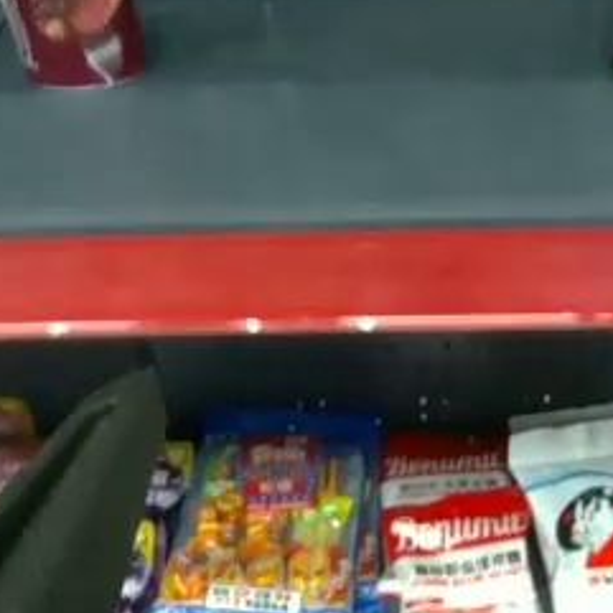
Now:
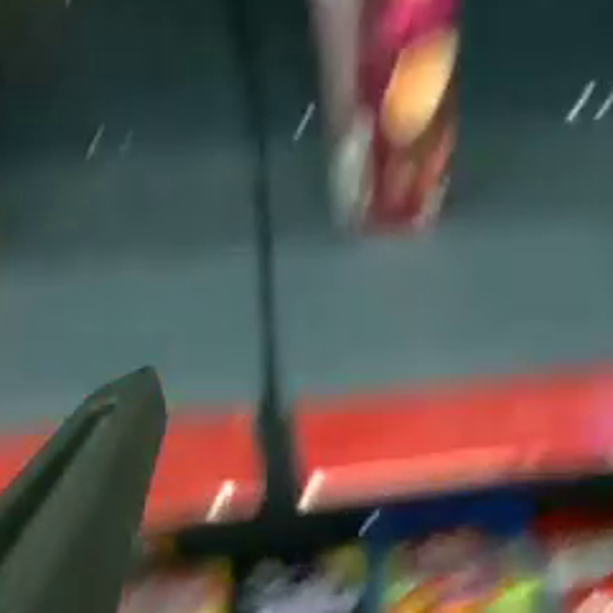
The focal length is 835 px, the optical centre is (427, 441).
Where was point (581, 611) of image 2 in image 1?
[389, 534]
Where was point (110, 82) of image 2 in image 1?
out of view
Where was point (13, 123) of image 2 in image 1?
out of view
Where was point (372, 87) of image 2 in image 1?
out of view
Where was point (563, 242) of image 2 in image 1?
[239, 105]
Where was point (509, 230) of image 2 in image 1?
[196, 90]
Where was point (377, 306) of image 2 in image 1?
out of view
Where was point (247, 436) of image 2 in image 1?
out of view
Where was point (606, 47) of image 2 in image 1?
out of view
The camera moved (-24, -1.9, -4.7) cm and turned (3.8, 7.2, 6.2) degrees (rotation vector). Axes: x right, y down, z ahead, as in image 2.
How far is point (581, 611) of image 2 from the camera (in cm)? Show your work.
Same point in image 1: (389, 534)
Lens distortion: small
Without the rotation = (389, 534) rotated by (-3.8, -7.2, -6.2) degrees = (296, 602)
Disparity in x = 296 - 581 = -285 px
Pixels from centre = 296 - 427 = -131 px
Depth = (focal length · move right - pixels from centre · move ahead) / disparity = (835 · (-24) - (-131) · (-4.7)) / (-285) = (-20040 - 615.7) / (-285) = -20655.7 / (-285) = 72.5 cm
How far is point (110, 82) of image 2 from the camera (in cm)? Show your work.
Same point in image 1: out of view, so can't triangulate
Depth by eye ≈ 54.0 cm
